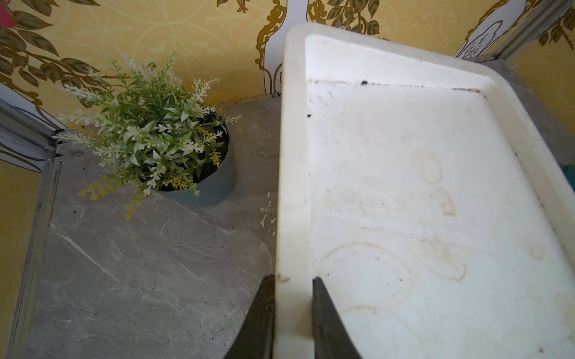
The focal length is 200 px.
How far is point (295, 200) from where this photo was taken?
0.096 metres

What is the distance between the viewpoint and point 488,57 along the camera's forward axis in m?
0.571

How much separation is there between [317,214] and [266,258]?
0.779ft

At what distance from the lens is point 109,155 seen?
212 mm

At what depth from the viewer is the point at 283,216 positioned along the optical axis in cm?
9.2

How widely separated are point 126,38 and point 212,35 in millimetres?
133

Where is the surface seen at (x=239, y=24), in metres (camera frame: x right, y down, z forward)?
(-0.088, -0.248, 0.354)

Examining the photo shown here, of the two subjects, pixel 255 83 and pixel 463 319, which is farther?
pixel 255 83

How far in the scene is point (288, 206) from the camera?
0.309 ft

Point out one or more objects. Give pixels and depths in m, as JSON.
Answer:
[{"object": "white cabinet", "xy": [404, 186], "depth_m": 0.132}]

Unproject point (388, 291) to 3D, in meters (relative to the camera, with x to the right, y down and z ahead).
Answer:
(0.053, 0.059, 0.108)

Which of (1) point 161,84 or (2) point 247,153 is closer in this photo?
(1) point 161,84

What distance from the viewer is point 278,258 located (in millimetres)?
85

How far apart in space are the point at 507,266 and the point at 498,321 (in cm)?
3.2

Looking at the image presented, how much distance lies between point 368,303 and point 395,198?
6.0cm

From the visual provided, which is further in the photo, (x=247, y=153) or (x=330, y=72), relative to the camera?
(x=247, y=153)

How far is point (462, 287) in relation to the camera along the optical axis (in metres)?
0.114

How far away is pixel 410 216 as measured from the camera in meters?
0.125
